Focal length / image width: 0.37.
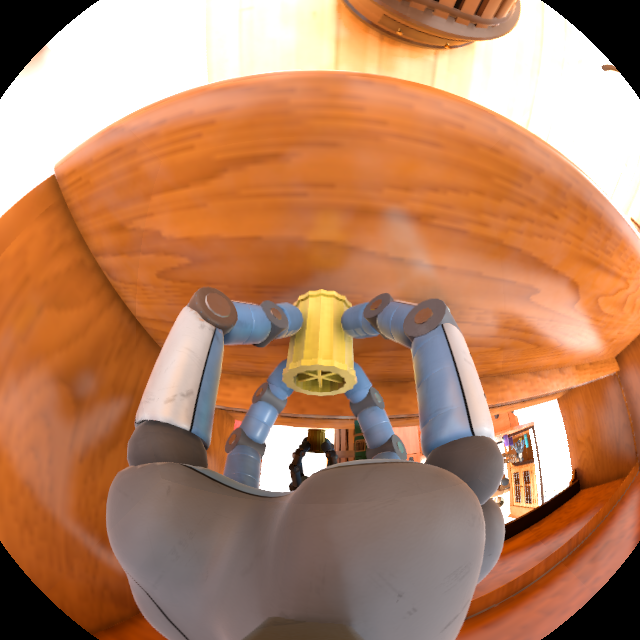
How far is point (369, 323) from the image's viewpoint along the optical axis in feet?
0.44

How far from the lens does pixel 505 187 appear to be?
4.77 inches

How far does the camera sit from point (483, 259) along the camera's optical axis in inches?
7.06

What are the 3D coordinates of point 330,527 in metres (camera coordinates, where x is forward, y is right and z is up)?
(0.021, 0.001, -0.026)

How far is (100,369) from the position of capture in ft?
0.67

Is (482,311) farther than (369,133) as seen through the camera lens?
Yes

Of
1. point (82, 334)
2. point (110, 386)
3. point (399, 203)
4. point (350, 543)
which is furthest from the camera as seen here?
point (110, 386)

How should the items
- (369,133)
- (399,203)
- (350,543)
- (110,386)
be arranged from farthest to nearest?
(110,386) > (399,203) > (369,133) > (350,543)

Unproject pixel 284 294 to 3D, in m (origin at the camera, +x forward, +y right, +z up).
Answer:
(0.231, -0.035, 0.025)

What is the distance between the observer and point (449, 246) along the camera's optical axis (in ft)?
0.57

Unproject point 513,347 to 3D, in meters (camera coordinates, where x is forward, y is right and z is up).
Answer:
(0.303, 0.330, -0.047)

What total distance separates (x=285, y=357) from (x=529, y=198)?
34.8 cm

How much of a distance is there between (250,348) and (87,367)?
0.23 metres

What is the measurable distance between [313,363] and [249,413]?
0.06m

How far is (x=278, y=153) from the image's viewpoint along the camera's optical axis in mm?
124

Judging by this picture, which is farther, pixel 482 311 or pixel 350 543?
pixel 482 311

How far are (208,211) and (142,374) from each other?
0.29 metres

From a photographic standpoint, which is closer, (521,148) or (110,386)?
(521,148)

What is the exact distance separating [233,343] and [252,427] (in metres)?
0.07

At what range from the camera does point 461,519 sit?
20mm

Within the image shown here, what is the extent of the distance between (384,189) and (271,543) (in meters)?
0.18

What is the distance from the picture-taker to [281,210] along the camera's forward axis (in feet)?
0.52

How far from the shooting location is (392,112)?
9.8 centimetres
